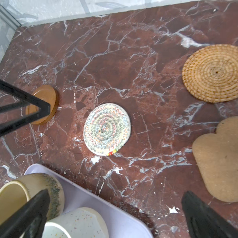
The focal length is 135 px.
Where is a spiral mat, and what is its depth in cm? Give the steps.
Position in the image: (106, 128)
Edges: (87, 148), (125, 110)
Apparent size = sqrt((125 - 87)**2 + (148 - 110)**2) = 54 px
Physical size ~ 10.8 cm
Distance from the camera = focal length * physical size / apparent size = 135 * 10.8 / 54 = 27.0 cm
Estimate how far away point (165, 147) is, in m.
0.236
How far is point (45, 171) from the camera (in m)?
0.309
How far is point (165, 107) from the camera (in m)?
0.255
